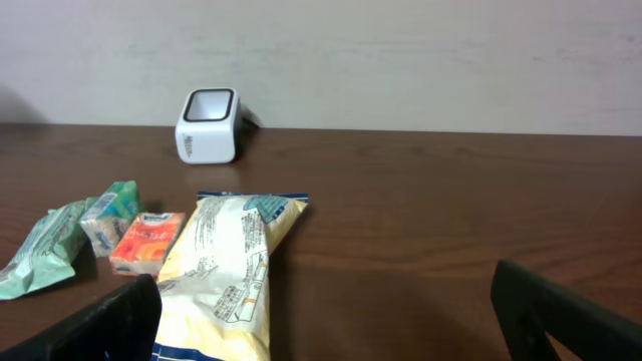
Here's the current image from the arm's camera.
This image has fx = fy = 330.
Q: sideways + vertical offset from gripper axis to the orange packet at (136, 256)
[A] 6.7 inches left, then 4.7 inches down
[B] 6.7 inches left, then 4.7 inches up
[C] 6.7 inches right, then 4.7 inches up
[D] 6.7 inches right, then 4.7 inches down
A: A
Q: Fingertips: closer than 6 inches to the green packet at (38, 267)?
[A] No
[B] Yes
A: A
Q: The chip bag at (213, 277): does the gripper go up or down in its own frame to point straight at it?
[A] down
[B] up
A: A
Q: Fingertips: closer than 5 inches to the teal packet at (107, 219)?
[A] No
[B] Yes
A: A
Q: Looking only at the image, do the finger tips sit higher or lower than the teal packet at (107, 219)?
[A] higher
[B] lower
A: B
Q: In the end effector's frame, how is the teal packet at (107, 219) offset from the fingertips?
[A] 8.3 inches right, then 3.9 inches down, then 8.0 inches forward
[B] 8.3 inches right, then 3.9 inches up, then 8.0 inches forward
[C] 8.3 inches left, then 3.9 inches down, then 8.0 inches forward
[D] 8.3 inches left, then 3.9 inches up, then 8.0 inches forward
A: C
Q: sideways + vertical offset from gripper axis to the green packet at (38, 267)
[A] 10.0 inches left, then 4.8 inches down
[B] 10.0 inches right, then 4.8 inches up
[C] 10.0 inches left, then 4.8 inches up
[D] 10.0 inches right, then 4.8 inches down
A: A
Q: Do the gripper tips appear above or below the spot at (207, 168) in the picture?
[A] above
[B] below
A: B
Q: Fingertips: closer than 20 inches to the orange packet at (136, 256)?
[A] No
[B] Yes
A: B
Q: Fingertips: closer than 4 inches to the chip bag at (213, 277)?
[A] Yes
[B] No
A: B
